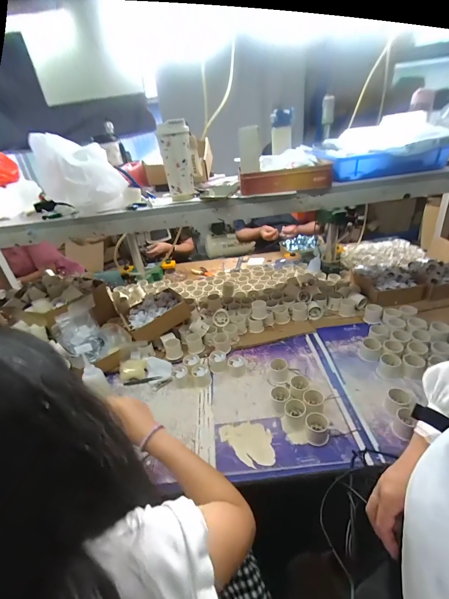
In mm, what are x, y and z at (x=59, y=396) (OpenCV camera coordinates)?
(-171, 100, 300)

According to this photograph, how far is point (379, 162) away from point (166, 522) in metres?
0.882

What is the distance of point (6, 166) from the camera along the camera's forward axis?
86.2 centimetres

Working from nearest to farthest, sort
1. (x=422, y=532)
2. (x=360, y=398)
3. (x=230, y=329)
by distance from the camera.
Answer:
(x=422, y=532)
(x=360, y=398)
(x=230, y=329)

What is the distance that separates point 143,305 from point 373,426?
812 mm

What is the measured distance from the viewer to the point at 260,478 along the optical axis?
2.090ft

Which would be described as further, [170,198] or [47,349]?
[170,198]

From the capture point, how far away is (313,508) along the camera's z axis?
2.793 feet

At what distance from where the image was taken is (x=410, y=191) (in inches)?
31.64

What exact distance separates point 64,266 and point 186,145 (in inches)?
52.18

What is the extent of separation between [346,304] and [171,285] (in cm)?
74.0

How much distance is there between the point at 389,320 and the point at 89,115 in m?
1.412

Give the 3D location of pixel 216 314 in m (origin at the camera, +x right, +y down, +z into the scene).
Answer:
(-0.029, 0.055, 1.035)

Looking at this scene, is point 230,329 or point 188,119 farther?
point 188,119

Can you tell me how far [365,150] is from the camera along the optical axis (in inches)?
42.21

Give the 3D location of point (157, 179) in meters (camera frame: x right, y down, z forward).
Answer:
(-0.270, -0.483, 1.174)

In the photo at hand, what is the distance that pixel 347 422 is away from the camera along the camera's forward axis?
715mm

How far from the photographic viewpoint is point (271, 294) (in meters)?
1.191

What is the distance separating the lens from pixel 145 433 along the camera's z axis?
57.8cm

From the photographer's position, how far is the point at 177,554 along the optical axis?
31.5 centimetres

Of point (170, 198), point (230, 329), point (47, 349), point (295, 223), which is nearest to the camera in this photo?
point (47, 349)

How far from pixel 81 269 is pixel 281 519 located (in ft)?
5.392

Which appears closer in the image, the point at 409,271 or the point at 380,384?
the point at 380,384
